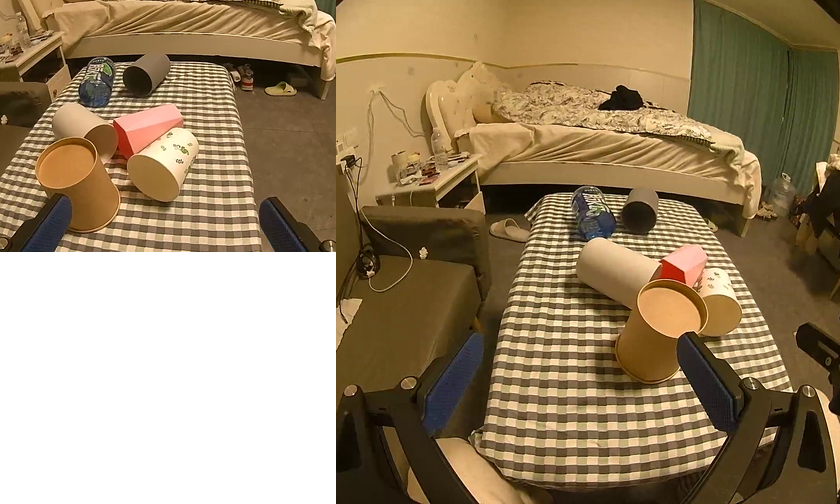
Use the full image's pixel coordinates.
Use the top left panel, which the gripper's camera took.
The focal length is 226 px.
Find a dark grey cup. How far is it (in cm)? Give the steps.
Position in the image: (146, 73)
Edge pixels: (135, 61), (158, 85)
Apparent span = √((158 − 135)² + (85 − 61)²) = 33 px
True span ≈ 6.7 cm
Distance from the camera = focal length × true span ÷ apparent span = 226 × 6.7 ÷ 33 = 45.9 cm
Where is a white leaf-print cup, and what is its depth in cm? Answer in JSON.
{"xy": [165, 163], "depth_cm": 24.0}
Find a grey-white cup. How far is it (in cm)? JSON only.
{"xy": [85, 125], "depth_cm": 28.9}
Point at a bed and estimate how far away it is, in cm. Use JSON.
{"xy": [185, 10], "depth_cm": 114.3}
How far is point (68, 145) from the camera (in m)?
0.24
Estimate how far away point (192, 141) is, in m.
0.29
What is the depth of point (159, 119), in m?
0.32
